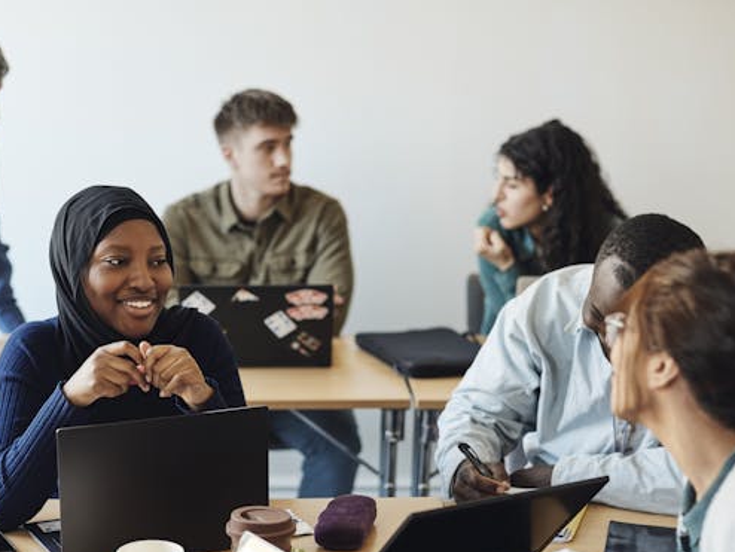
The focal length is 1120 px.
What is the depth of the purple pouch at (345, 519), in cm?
176.8
